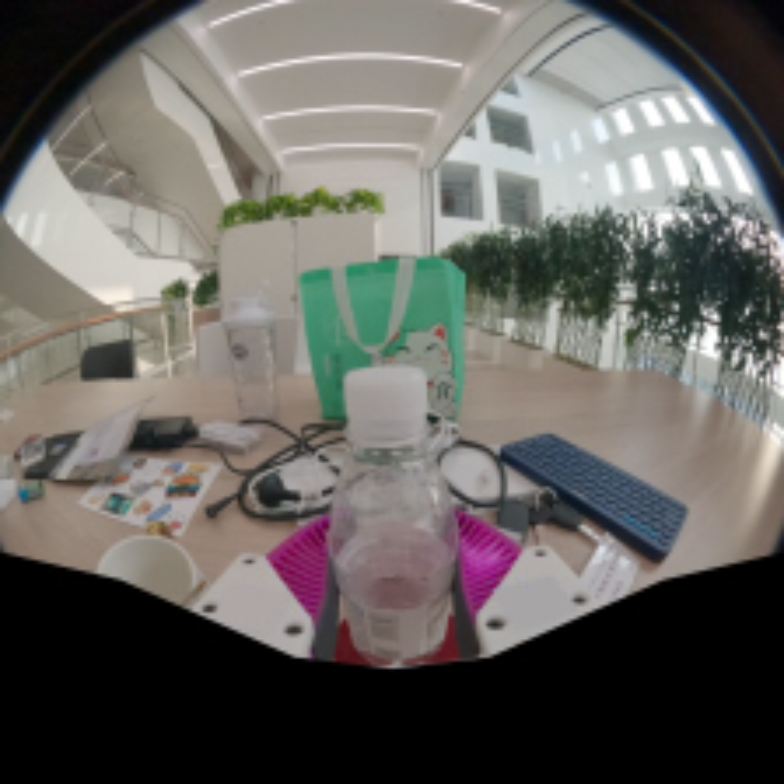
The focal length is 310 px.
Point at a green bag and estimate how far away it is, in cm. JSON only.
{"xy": [407, 313], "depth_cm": 43.1}
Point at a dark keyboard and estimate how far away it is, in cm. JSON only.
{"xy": [635, 512], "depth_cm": 22.4}
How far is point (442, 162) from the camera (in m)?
5.854
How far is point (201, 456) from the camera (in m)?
0.371
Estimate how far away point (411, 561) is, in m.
0.090
